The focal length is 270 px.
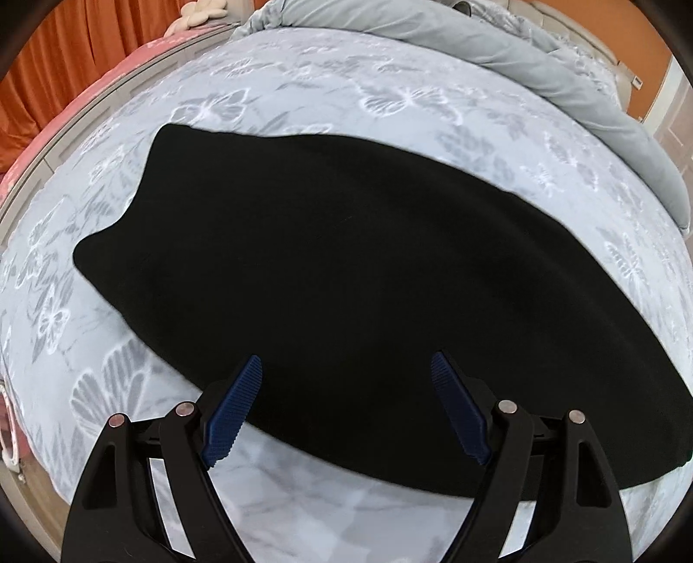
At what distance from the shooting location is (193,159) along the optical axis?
182mm

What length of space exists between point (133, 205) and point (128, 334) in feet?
0.38

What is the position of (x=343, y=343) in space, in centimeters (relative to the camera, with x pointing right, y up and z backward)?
(-0.1, -3.3, -13.9)

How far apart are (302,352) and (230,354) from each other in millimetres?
42

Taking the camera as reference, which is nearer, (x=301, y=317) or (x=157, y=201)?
(x=301, y=317)

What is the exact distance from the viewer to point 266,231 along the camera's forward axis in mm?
164

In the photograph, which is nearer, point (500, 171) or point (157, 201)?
point (157, 201)

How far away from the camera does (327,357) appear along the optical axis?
13.7 centimetres

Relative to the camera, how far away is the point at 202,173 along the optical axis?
18.0cm

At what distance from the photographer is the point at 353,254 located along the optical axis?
15.8 centimetres

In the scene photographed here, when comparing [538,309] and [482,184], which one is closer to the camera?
[538,309]

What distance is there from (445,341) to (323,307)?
7.2 cm

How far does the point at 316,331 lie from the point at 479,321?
9.6 centimetres

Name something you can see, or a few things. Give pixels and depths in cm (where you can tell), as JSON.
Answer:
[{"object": "rolled grey duvet", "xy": [541, 73]}, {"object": "butterfly-print bed", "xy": [390, 99], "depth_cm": 29.1}, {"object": "black pants", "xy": [346, 268], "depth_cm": 15.5}]

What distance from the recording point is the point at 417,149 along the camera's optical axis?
238 millimetres

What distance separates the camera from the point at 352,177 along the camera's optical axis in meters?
0.18

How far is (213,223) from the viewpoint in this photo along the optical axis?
16.6cm

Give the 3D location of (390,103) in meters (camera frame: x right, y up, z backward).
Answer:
(0.058, 0.228, -0.284)
